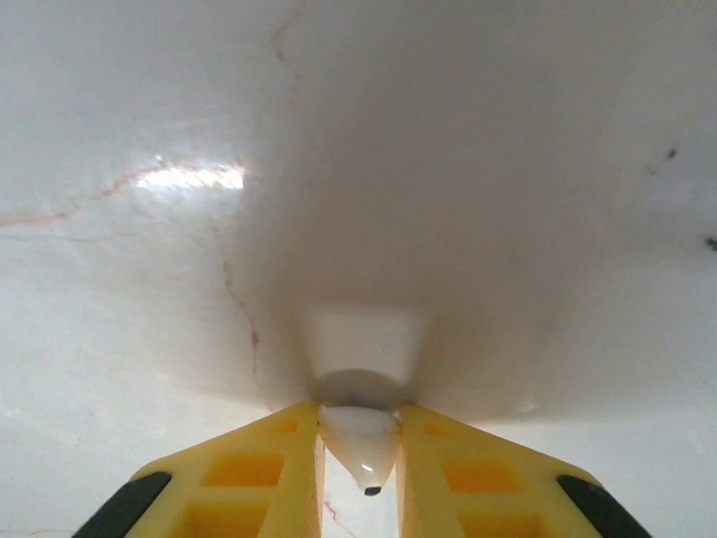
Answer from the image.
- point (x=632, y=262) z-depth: 63 mm.
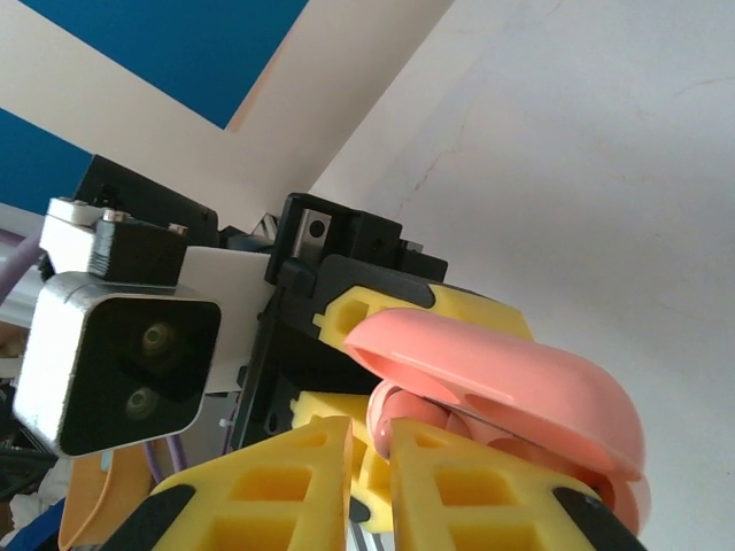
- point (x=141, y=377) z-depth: 117 mm.
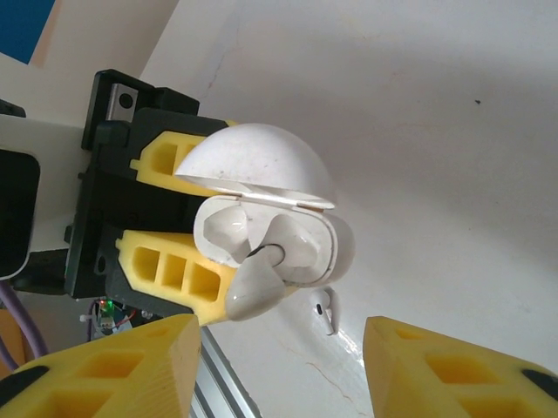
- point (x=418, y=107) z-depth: 246 mm.
